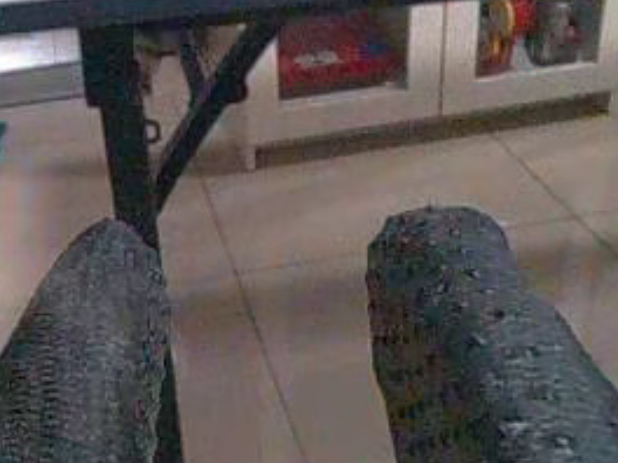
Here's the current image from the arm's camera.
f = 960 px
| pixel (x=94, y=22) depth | 0.492 meters |
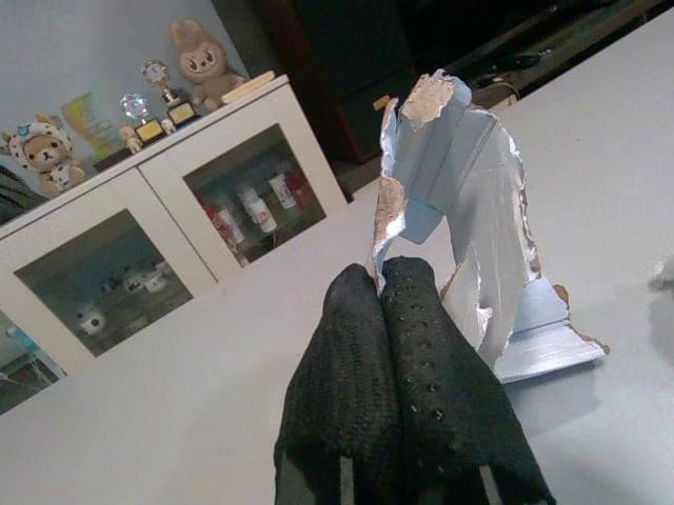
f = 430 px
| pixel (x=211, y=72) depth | 1.071 meters |
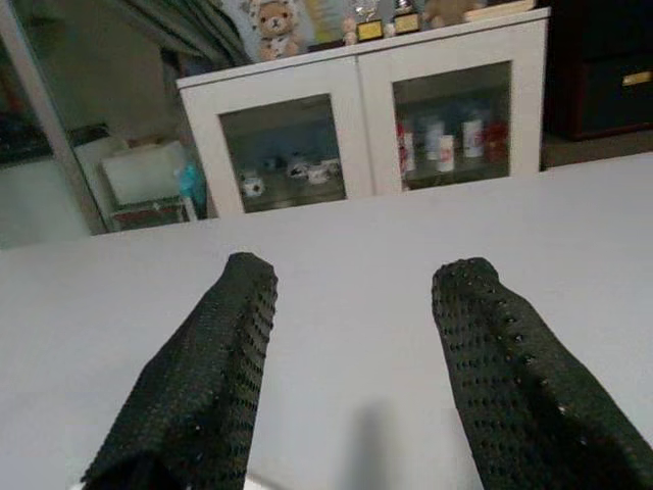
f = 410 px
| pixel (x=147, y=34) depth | 1.007 meters |
